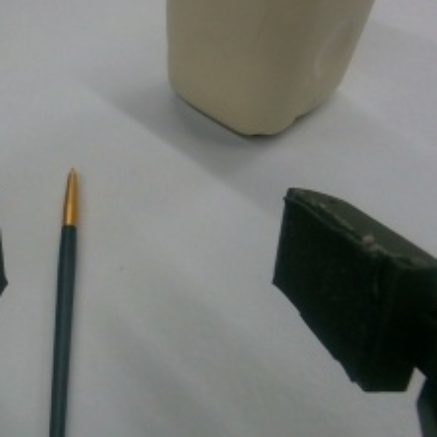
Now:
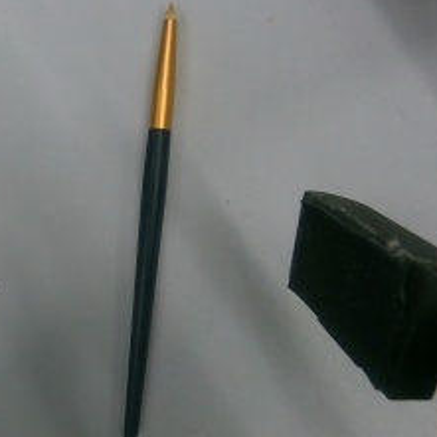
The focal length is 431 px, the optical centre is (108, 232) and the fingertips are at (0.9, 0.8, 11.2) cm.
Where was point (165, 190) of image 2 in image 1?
[75, 264]
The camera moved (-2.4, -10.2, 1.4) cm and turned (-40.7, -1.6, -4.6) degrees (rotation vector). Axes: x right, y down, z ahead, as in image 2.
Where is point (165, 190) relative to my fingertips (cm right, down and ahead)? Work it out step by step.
In image 1: (75, 264)
Lens distortion: small
Corrected for the turn = (75, 264) rotated by (40.7, 1.6, 4.6) degrees = (93, -89)
Disparity in y = -89 - 190 = -279 px
Pixels from centre = -89 - 232 = -321 px
Depth = (focal length × move down - pixels from centre × move ahead) / disparity = (431 × (-10.2) - (-321) × 1.4) / (-279) = (-4396.2 - (-449.4)) / (-279) = -3946.8 / (-279) = 14.1 cm
Right of the camera = (x - centre x) × depth / focal length = (165 - 108) × 14.1 / 431 = 1.9 cm
Down from the camera = (y - centre y) × depth / focal length = (190 - 232) × 14.1 / 431 = -1.4 cm
From the fingertips = (right, down, depth) - fingertips = (1.9, -1.4, 14.1) - (0.9, 0.8, 11.2) = (1.0, -2.2, 2.9) cm
Between the fingers? no
